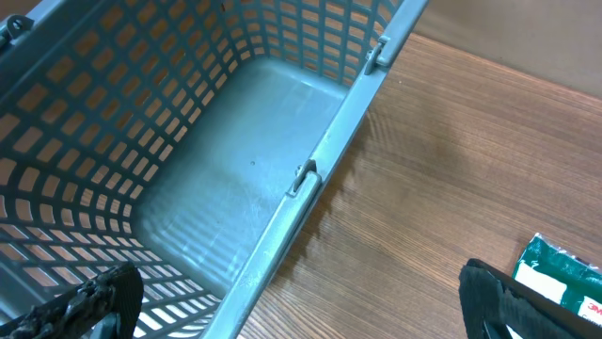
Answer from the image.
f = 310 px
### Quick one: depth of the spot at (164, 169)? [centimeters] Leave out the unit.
46.1

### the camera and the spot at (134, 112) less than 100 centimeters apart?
Yes.

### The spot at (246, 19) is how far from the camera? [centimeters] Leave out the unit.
45.1

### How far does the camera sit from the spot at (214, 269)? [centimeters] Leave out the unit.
42.3

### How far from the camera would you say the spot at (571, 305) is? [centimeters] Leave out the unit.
36.8

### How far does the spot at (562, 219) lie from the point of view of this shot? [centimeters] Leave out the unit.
42.2

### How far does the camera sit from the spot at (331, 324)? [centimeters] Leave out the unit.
40.2

